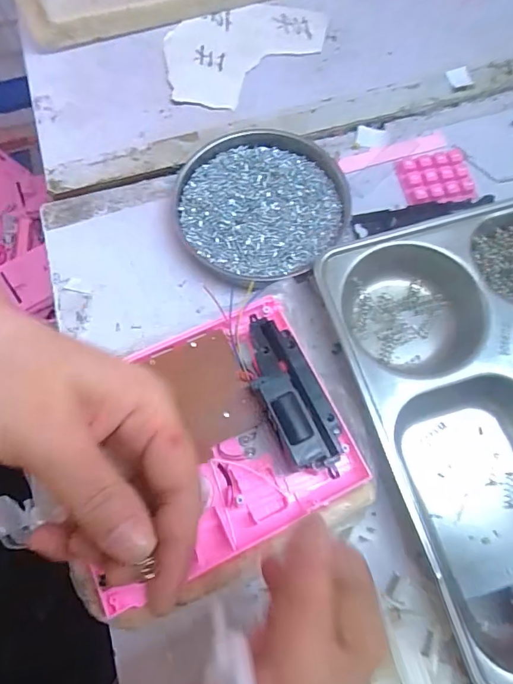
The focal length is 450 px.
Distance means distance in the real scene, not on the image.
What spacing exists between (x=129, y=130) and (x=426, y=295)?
291 mm

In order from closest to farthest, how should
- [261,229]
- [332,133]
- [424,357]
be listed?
[424,357]
[261,229]
[332,133]

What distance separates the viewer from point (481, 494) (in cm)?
30.1

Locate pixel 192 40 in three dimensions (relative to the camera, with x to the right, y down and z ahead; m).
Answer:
(-0.062, -0.293, 0.436)

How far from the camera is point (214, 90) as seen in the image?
0.41 meters

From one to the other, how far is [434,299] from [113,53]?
0.38 meters

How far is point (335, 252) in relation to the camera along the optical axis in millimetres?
320

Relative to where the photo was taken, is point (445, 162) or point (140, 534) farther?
point (445, 162)

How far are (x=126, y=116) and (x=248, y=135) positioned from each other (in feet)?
0.39

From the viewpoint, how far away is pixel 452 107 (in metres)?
0.41

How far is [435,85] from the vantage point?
16.24 inches

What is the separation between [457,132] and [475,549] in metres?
0.34

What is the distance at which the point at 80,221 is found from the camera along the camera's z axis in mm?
372

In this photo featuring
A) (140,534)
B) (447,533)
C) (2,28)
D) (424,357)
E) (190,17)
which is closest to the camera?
(140,534)

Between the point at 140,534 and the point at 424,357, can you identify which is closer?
the point at 140,534

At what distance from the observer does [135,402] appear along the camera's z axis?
0.18 meters

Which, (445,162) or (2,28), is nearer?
(445,162)

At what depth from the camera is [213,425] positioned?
277 mm

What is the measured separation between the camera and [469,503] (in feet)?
0.98

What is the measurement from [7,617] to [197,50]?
527 mm

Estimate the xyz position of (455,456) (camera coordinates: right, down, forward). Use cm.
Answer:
(13.6, 7.8, 30.6)

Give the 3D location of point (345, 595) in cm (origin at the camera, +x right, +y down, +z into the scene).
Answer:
(3.0, 8.7, 15.3)

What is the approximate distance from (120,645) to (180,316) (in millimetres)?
218
